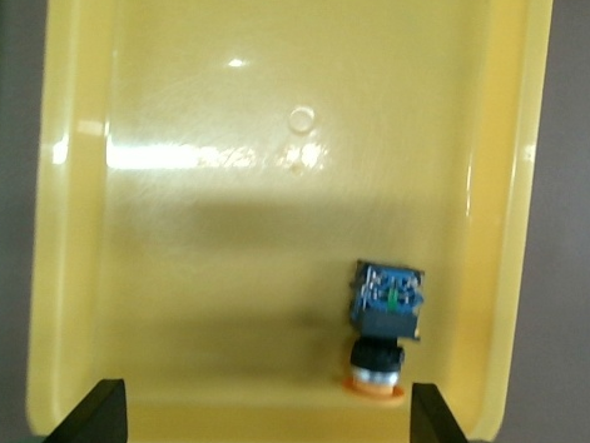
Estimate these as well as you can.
the yellow tray located at <77, 290> range from camera: 263 mm
distance between the spot at <351, 427> and the yellow tray located at <77, 290>: 177 mm
closer one (the spot at <558, 442>, the spot at <160, 207>): the spot at <160, 207>
the spot at <351, 427> camera distance: 291 mm
